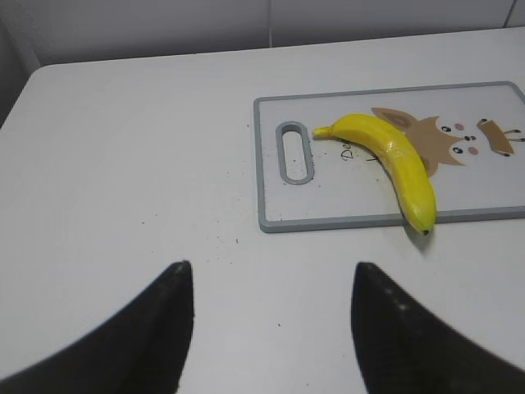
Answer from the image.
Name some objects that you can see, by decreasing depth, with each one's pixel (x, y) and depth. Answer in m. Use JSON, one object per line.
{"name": "gray cutting board", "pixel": [462, 133], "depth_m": 0.513}
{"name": "yellow banana", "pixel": [406, 170], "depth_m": 0.431}

